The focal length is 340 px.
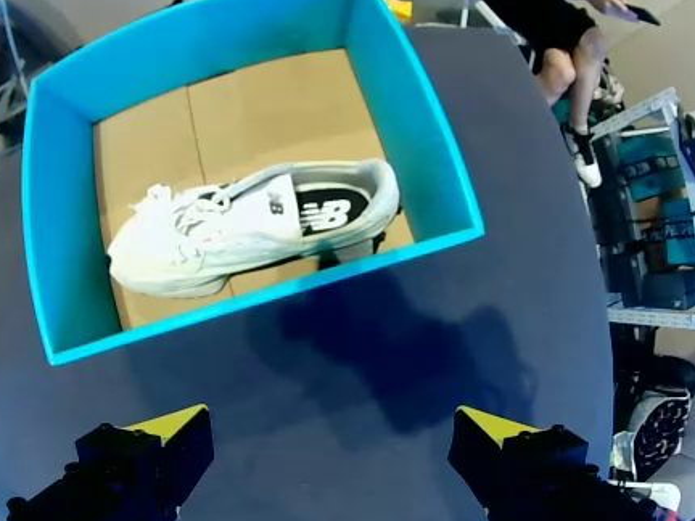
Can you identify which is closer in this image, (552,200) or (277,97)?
(277,97)

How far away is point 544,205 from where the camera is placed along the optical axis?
42.6cm

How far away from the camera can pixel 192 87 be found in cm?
36.0

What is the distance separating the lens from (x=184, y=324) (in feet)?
0.686

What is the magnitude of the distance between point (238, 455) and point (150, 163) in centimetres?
36.5

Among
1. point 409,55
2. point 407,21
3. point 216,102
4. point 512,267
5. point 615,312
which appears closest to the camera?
point 409,55

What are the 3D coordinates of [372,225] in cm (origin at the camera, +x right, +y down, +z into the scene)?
(2.1, -2.9, 28.6)

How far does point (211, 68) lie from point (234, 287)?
0.899ft

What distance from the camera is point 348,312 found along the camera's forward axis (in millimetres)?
369

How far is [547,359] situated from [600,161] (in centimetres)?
110.9

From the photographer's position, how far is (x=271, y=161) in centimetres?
36.8

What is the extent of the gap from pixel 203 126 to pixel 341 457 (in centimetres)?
43.0

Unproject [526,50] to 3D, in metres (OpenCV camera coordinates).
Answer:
(0.681, -0.810, 0.972)

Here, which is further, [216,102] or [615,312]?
[615,312]

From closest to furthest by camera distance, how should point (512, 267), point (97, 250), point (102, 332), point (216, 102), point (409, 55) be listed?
point (409, 55) → point (102, 332) → point (97, 250) → point (216, 102) → point (512, 267)

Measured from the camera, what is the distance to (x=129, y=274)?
10.88 inches

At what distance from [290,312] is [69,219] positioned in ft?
0.874

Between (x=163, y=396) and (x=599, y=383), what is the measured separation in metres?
0.644

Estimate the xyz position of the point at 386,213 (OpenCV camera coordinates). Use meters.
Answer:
(0.033, -0.040, 0.280)

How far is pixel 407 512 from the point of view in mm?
356

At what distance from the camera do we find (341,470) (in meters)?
0.350

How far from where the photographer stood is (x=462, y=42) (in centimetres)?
43.7

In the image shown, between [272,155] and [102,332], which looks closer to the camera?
[102,332]
